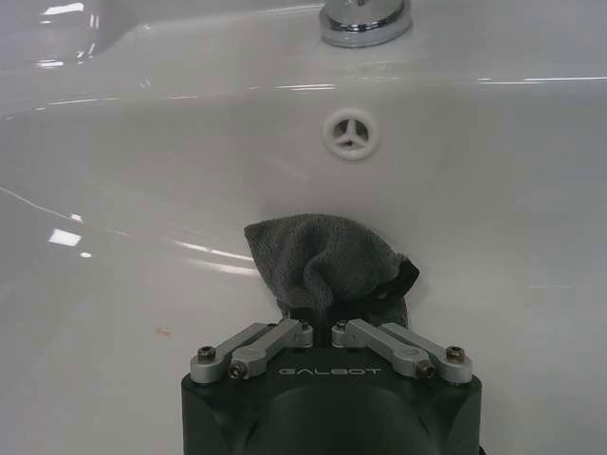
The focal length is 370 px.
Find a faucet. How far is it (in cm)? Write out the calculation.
Position in the image: (364, 20)
Edge pixels: (321, 24), (411, 24)
Span in the image = 411 - 321 = 90 px
Actual span ~ 4.8 cm
Depth = focal length * actual span / span in the image = 370 * 4.8 / 90 = 19.7 cm
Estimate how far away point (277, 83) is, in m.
0.19
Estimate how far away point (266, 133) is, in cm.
20.1
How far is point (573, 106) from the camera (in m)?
0.16
